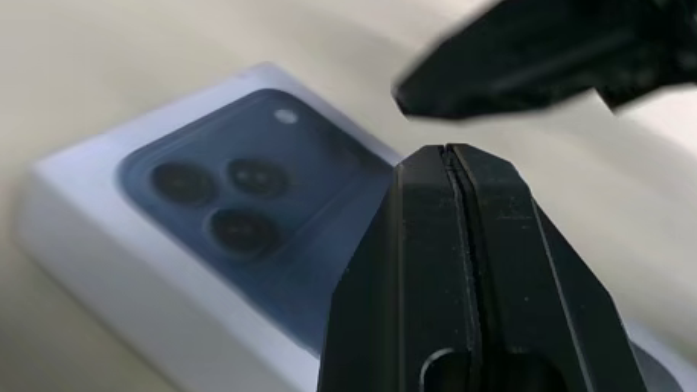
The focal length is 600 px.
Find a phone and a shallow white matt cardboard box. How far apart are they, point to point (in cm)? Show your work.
Phone: pixel (266, 189), depth ≈ 15.4 cm
Shallow white matt cardboard box: pixel (205, 223), depth ≈ 13.6 cm
Gap across the image ≈ 1.1 cm
Depth gap = 15.4 - 13.6 = 1.8 cm
Total distance = sqrt(gap across the image^2 + depth gap^2) = sqrt(1.1^2 + 1.8^2) = 2.1 cm
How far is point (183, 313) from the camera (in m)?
0.12
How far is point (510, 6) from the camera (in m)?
0.17
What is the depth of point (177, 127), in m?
0.16
